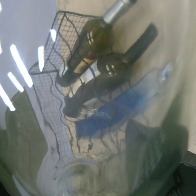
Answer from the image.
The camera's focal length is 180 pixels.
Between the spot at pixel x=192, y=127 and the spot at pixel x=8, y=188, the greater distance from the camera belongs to the spot at pixel x=192, y=127.
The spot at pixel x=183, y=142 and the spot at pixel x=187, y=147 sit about 1.0 centimetres from each other.
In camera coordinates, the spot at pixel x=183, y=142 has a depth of 33.1 centimetres.
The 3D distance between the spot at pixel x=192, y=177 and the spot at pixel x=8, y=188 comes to 9.1 centimetres.
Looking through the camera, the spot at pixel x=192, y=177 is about 6.1 centimetres away.
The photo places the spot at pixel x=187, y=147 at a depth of 32.7 centimetres.
